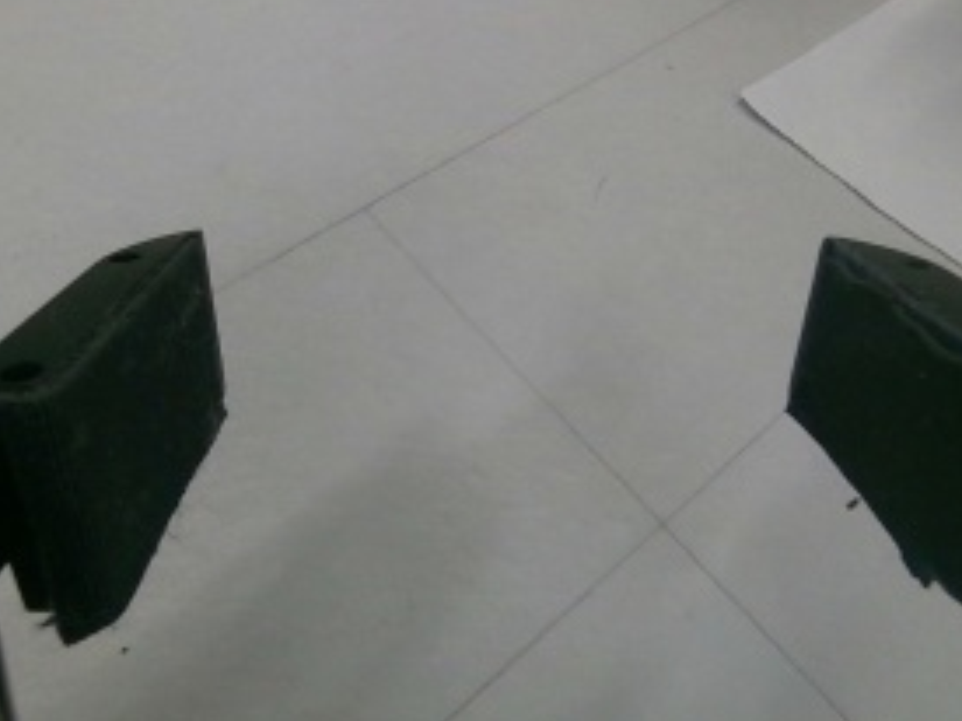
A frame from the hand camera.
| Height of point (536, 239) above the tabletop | 0.000 m |
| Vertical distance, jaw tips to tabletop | 0.043 m |
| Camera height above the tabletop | 0.133 m |
